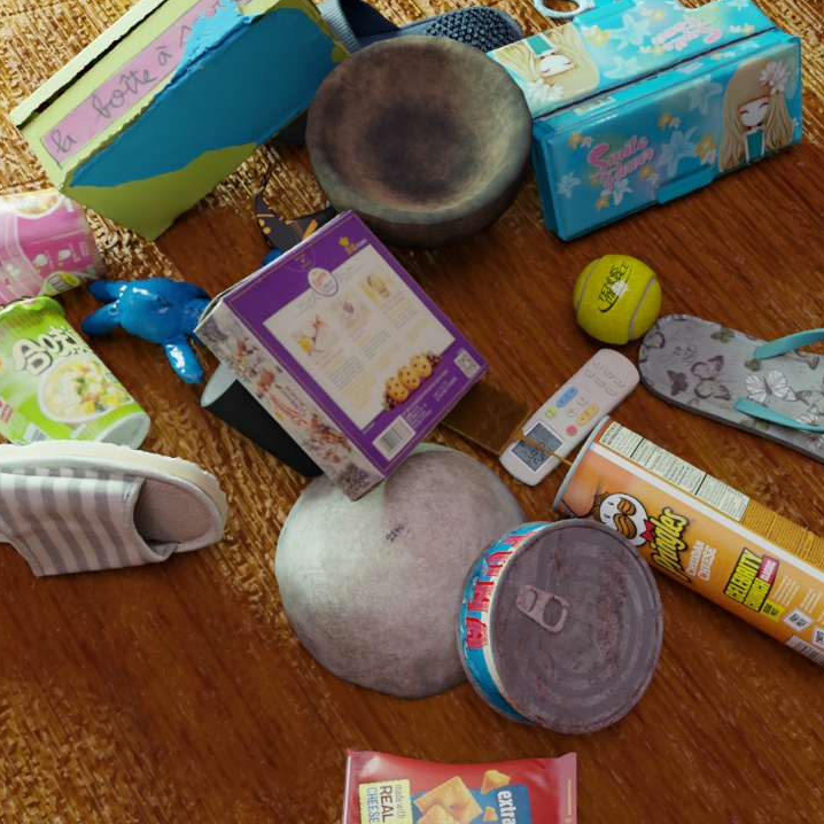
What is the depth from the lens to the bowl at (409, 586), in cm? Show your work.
Edges: (438, 444), (348, 682)
Real size across the line of sight ~ 16.8 cm
Size in pixels = sqrt((438 - 348)**2 + (682 - 444)**2) = 254 px
Focal length ~ 1050 px
Depth = focal length * real size / size in pixels = 1050 * 16.8 / 254 = 69.4 cm
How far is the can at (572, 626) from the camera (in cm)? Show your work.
Edges: (566, 519), (566, 734)
Real size across the line of sight ~ 13.6 cm
Size in pixels = 734 - 519 = 215 px
Depth = focal length * real size / size in pixels = 1050 * 13.6 / 215 = 66.4 cm
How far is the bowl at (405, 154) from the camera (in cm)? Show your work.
Edges: (306, 141), (532, 141)
Real size across the line of sight ~ 16.6 cm
Size in pixels = 532 - 306 = 226 px
Depth = focal length * real size / size in pixels = 1050 * 16.6 / 226 = 77.1 cm
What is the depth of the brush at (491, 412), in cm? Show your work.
Edges: (505, 392), (466, 441)
Real size across the line of sight ~ 4.5 cm
Size in pixels = sqrt((505 - 466)**2 + (441 - 392)**2) = 63 px
Depth = focal length * real size / size in pixels = 1050 * 4.5 / 63 = 75.0 cm
